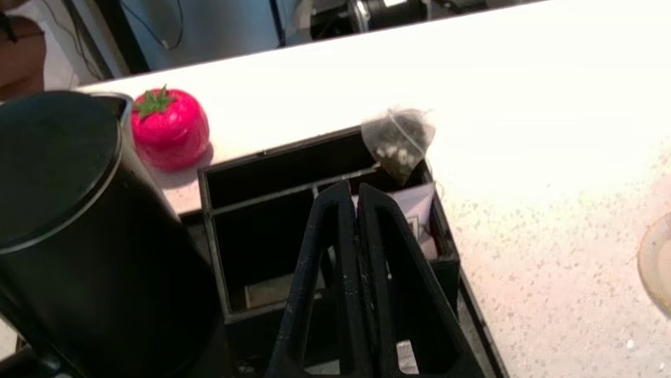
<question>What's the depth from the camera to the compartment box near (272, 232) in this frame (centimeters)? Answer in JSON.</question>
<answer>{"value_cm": 42.2}</answer>
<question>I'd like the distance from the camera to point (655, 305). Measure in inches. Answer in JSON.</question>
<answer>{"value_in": 15.6}</answer>
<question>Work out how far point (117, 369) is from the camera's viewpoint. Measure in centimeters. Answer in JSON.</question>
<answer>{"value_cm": 36.9}</answer>
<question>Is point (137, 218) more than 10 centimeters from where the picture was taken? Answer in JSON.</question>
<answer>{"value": true}</answer>
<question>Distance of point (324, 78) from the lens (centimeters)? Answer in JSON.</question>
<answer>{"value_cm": 59.2}</answer>
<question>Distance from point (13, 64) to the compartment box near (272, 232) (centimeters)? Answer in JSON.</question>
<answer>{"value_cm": 114.2}</answer>
